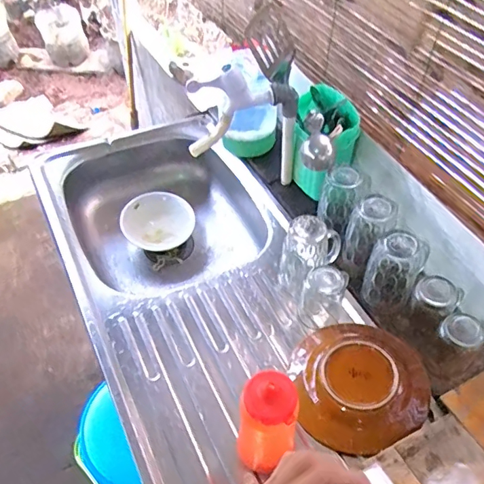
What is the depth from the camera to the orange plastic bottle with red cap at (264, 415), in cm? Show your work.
Edge pixels: (271, 369), (264, 474)
Actual span across the view ≈ 12.9 cm
Span in the image = √((271 - 264)² + (474 - 369)²) = 105 px
Focal length ≈ 480 px
Distance from the camera = focal length × actual span / span in the image = 480 × 12.9 / 105 = 59.0 cm
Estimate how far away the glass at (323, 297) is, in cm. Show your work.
Edge pixels: (330, 265), (313, 329)
Actual span across the view ≈ 11.0 cm
Span in the image = √((330 - 313)² + (329 - 265)²) = 66 px
Distance from the camera = focal length × actual span / span in the image = 480 × 11.0 / 66 = 80.0 cm
